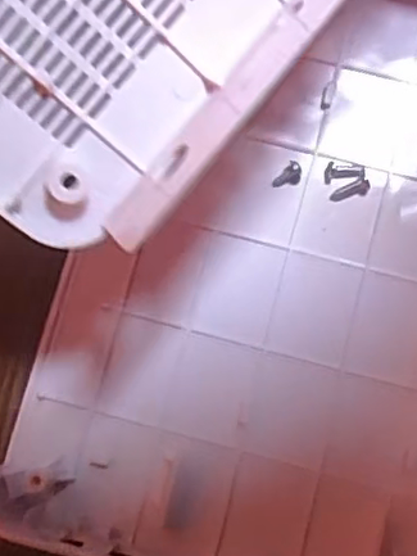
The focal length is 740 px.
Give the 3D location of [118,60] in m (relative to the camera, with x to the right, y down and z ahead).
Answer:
(-0.018, -0.045, 0.154)

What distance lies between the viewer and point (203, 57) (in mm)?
158

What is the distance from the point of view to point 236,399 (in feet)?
0.67

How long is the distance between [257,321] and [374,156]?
58 mm

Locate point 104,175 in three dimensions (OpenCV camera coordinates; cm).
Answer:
(-2.2, -2.2, 15.9)

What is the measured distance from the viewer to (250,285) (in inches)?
8.19

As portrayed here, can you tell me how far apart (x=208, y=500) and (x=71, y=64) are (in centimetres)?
11.5

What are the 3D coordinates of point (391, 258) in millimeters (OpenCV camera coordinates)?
(52, -5, 208)

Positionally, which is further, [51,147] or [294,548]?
[294,548]

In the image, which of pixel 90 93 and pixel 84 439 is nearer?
pixel 90 93

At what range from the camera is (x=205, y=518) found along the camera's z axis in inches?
7.75

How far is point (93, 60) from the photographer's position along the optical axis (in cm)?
15.3

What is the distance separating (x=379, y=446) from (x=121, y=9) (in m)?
0.13

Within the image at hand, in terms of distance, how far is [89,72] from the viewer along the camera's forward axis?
6.02 inches

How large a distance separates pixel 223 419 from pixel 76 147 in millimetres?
86

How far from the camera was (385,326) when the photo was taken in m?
0.20

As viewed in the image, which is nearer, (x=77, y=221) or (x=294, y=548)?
(x=77, y=221)

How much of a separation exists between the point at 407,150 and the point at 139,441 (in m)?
0.11

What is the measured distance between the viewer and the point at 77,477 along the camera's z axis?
0.20 meters

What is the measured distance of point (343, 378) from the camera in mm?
203

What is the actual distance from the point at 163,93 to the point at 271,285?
0.07 metres
